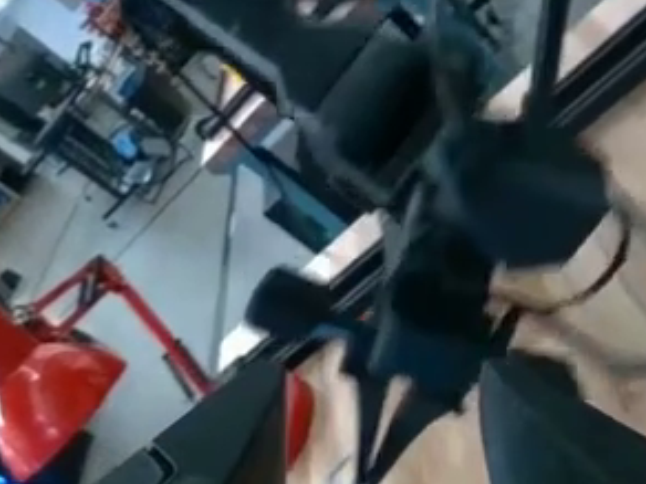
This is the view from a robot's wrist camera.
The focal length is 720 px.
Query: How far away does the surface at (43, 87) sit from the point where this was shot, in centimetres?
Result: 570.6 cm
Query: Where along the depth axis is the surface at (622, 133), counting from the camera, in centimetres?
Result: 67.7 cm
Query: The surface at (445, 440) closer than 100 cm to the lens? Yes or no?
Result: Yes
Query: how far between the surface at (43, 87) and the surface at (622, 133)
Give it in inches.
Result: 225.1 in
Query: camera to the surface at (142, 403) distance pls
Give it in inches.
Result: 150.6 in
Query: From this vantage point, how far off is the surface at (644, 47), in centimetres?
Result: 70.1 cm
